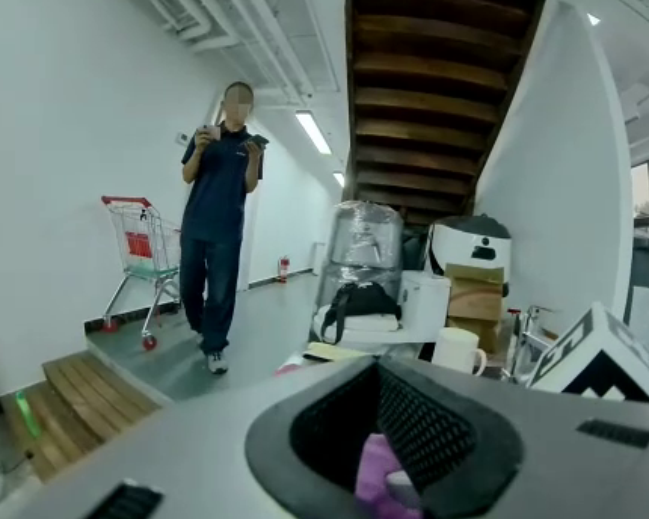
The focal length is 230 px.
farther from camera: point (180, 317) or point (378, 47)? My answer is point (180, 317).
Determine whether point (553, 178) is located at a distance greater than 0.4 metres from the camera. Yes
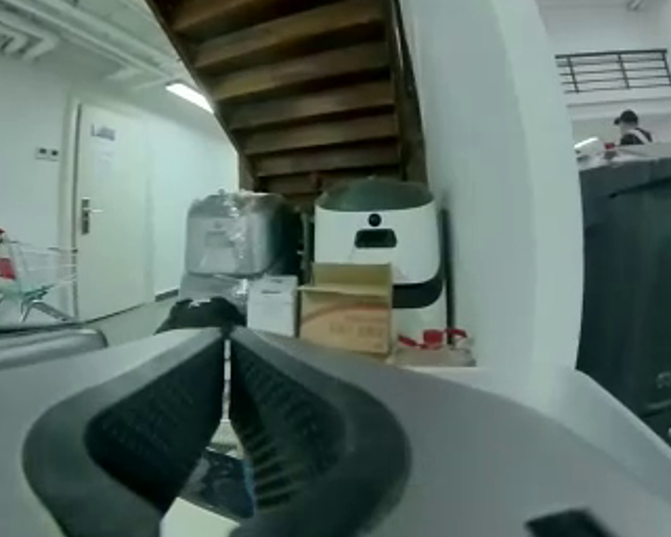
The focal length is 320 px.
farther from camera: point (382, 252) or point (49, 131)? My answer is point (49, 131).
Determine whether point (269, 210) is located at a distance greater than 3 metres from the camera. No
